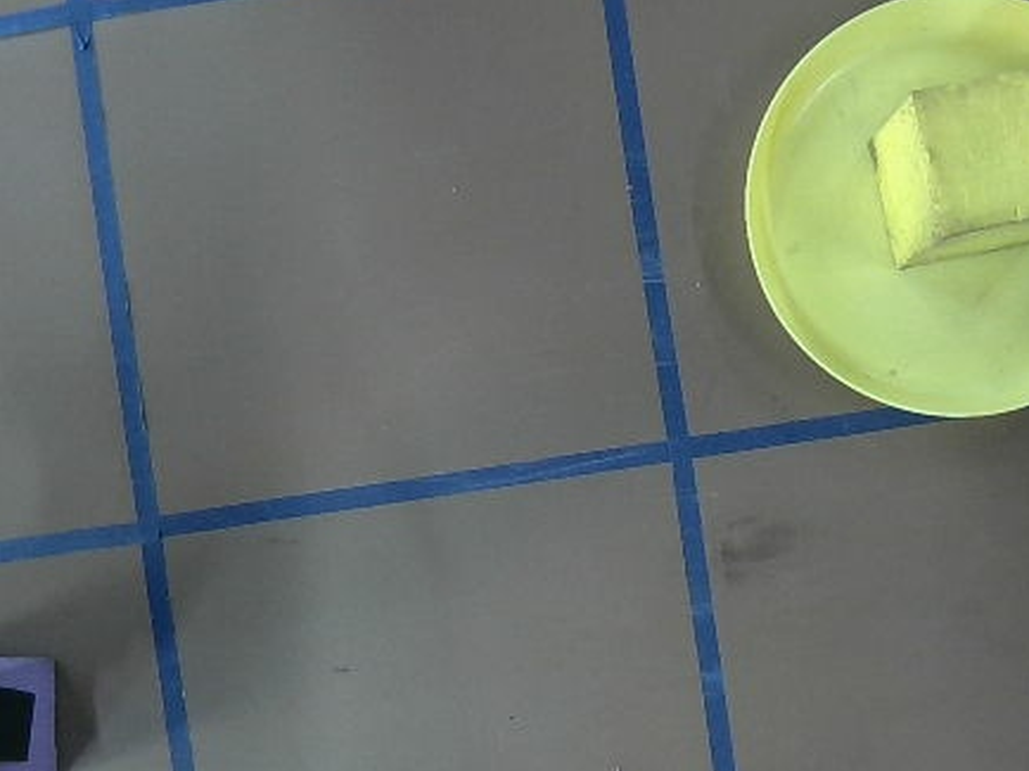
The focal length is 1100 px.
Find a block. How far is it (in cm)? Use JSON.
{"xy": [980, 171], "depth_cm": 44.8}
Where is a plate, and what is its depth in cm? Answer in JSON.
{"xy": [985, 333], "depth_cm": 49.2}
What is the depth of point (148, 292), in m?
0.500
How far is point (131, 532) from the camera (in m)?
0.502
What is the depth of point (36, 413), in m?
0.502
